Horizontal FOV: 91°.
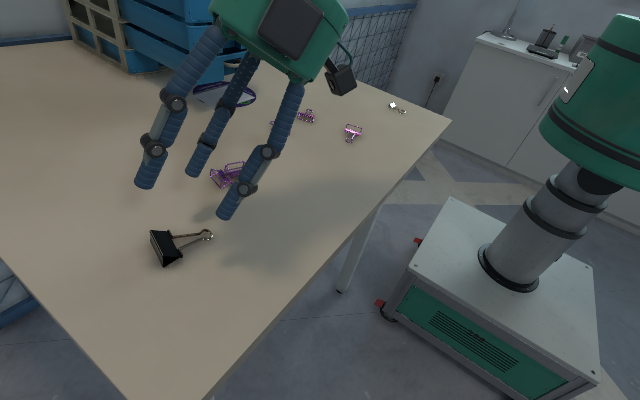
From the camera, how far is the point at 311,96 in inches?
28.75

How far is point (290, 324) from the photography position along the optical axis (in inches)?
43.07

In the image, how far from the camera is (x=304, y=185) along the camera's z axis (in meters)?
0.48

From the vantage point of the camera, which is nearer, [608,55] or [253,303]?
[253,303]

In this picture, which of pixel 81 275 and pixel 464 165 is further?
pixel 464 165

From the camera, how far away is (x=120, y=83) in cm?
61.0

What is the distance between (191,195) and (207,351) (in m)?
0.21

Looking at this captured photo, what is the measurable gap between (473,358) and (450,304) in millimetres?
221

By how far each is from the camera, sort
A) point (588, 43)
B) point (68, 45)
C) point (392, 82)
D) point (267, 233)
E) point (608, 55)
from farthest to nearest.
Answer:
1. point (392, 82)
2. point (588, 43)
3. point (68, 45)
4. point (608, 55)
5. point (267, 233)

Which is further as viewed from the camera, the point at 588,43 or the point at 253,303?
the point at 588,43

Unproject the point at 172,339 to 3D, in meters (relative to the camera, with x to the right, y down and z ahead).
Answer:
(-0.131, 0.123, 0.278)

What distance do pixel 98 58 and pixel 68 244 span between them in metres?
0.54

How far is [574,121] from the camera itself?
678 mm

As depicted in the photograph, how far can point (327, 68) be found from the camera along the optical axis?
0.30m

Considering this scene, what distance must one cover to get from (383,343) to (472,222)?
0.56 m

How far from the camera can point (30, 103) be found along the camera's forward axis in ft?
1.66

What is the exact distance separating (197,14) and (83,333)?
455mm

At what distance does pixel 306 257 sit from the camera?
14.73 inches

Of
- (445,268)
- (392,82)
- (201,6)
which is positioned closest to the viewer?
(201,6)

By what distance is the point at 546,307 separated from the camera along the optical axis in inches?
37.19

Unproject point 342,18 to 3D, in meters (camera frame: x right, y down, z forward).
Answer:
(0.017, -0.140, 0.242)

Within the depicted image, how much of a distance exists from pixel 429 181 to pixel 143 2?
1706mm

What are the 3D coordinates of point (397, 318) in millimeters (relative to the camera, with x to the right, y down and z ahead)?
(273, 417, 1108)
